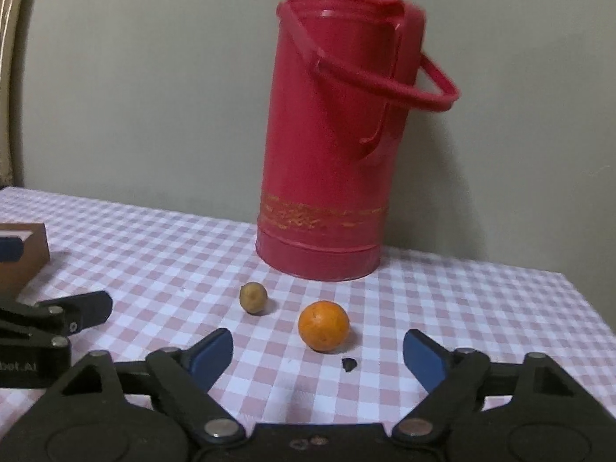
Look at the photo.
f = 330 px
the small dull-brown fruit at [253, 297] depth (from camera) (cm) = 27
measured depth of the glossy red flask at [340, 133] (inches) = 11
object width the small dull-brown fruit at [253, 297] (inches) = 1
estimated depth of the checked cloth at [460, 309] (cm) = 33
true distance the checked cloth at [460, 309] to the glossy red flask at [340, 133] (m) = 0.22
